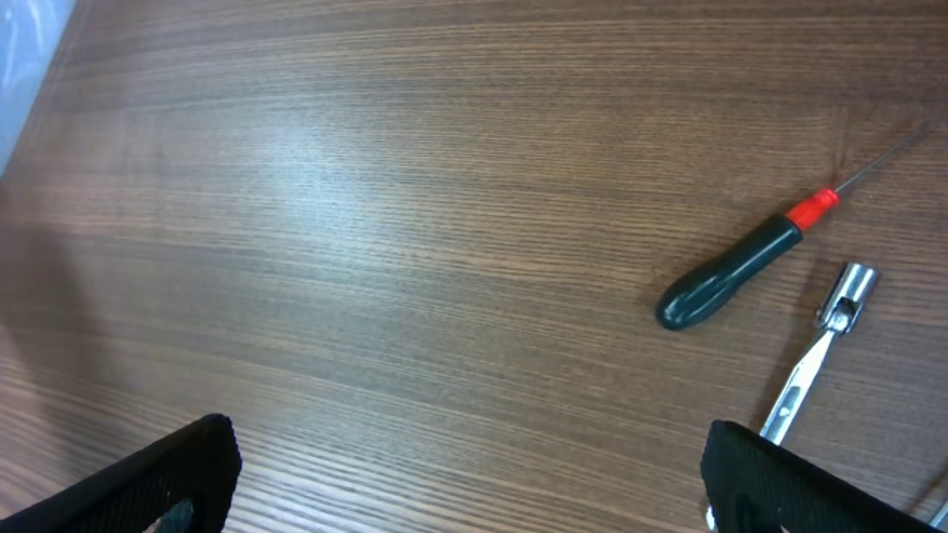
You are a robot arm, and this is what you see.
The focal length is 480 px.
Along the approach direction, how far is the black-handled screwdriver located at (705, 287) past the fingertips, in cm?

13.8 cm

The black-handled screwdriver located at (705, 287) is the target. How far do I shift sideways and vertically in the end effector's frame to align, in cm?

11.5 cm right / 3.6 cm down

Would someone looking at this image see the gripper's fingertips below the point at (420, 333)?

yes

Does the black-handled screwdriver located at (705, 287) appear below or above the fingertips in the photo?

above

